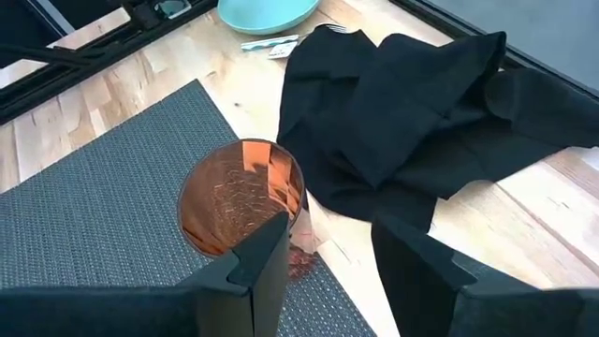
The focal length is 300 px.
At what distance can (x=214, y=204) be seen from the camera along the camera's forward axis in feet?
0.793

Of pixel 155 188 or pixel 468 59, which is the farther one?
pixel 155 188

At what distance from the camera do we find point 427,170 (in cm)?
33.7

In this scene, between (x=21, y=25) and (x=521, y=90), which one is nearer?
(x=521, y=90)

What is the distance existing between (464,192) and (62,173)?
1.868ft

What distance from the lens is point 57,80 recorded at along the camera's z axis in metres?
0.565

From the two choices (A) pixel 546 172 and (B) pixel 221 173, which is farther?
(A) pixel 546 172

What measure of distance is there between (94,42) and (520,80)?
73.5 cm

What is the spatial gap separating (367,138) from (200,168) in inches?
7.45

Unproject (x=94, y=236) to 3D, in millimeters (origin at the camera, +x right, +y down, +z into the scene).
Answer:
(-274, 88, 400)

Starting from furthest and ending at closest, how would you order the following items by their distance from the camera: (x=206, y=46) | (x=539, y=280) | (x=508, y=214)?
(x=206, y=46) > (x=508, y=214) > (x=539, y=280)

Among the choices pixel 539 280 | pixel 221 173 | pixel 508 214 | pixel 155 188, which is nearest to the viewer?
pixel 221 173

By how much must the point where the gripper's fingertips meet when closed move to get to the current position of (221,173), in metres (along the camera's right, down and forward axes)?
(-0.072, -0.016, 0.128)

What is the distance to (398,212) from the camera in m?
0.337

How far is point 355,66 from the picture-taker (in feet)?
1.471

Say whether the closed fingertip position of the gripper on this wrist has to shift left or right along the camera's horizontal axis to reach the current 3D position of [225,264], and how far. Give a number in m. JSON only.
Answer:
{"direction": "left", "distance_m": 0.027}

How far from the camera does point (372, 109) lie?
0.337m

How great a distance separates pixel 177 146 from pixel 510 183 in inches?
17.15

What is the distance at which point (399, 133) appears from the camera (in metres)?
0.332

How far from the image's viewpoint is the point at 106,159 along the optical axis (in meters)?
0.465

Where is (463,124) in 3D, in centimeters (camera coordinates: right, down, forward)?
(18.6, -5.2, 34.2)

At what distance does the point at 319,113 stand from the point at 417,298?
372mm

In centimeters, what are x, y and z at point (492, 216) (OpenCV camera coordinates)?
(20.5, 4.9, 32.0)

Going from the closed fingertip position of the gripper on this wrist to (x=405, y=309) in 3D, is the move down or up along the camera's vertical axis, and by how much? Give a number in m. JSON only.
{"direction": "down", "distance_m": 0.018}

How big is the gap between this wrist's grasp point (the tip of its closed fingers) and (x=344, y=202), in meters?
0.249

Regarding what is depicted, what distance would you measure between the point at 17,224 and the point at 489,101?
65.4 centimetres

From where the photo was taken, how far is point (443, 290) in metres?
0.062
